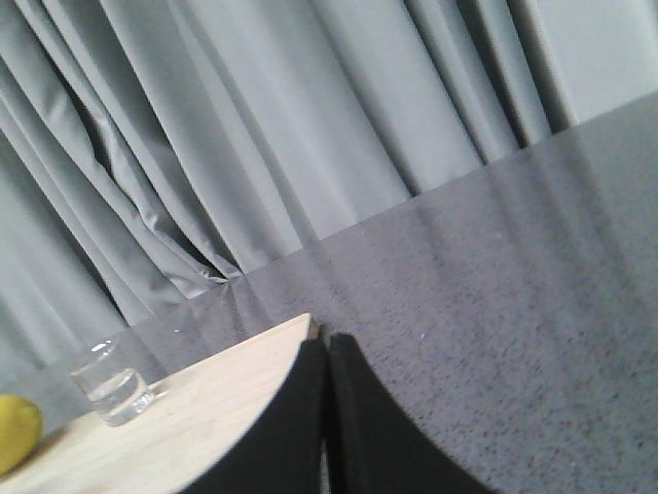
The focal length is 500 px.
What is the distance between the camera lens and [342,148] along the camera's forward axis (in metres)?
0.73

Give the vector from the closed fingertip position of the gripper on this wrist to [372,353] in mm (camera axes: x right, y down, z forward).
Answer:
(29, 56, 259)

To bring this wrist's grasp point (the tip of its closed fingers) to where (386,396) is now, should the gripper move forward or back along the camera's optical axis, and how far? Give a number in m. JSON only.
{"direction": "back", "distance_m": 0.031}

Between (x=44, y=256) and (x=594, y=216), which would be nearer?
(x=594, y=216)

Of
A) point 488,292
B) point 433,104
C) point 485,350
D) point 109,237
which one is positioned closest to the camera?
point 485,350

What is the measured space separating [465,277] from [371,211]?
0.35 meters

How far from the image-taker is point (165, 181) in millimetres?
754

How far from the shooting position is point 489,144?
2.330 ft

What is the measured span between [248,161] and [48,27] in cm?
32.7

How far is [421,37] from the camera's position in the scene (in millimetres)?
693

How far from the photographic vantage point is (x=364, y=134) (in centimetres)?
72.8

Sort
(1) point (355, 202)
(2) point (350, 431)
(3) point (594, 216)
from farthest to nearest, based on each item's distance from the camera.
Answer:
(1) point (355, 202) > (3) point (594, 216) > (2) point (350, 431)

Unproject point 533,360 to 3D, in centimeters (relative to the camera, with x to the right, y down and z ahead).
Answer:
(11.1, 6.9, 28.1)

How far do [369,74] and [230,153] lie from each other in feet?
0.79

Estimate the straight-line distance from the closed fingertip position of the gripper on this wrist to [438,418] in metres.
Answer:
0.18

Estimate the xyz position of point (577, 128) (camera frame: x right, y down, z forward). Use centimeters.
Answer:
(32.4, -14.3, 67.2)

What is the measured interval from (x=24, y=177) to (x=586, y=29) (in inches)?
34.02

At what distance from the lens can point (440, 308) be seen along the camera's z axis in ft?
1.27

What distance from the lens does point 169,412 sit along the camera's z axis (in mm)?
412

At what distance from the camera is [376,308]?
1.462 ft

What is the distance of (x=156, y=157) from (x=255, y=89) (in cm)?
17.8

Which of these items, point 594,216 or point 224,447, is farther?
point 594,216

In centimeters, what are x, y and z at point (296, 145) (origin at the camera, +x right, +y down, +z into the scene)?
(-5.5, -13.8, 76.4)

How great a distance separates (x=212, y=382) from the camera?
0.42 meters

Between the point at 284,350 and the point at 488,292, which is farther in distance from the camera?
the point at 284,350

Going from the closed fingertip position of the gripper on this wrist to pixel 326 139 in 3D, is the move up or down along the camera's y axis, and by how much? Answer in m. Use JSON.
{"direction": "up", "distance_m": 0.171}

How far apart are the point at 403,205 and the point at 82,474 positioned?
50.3 centimetres
